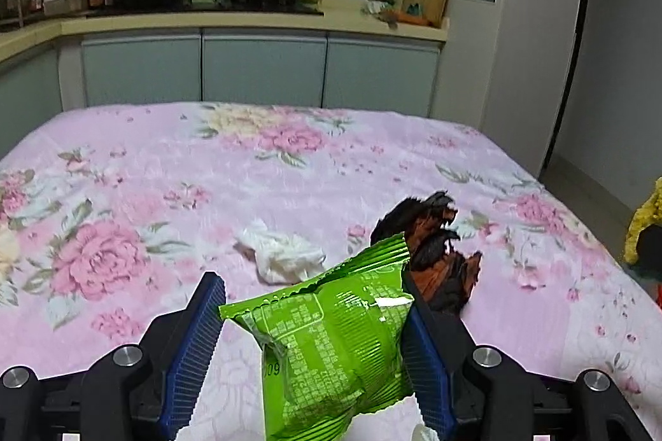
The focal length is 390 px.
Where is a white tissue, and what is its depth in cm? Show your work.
Position in the image: (284, 258)
Edge pixels: (269, 283), (289, 234)
Size in the image = sqrt((289 - 269)**2 + (283 - 234)**2) = 53 px
Actual size ~ 3.8 cm
Depth = focal length * actual size / size in the image = 390 * 3.8 / 53 = 28.0 cm
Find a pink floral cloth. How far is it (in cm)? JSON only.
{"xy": [93, 233], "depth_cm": 27.8}
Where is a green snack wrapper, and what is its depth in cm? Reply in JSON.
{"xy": [326, 336], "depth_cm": 9.4}
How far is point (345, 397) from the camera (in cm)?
8.8
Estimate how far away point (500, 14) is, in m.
0.86
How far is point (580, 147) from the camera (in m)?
2.00
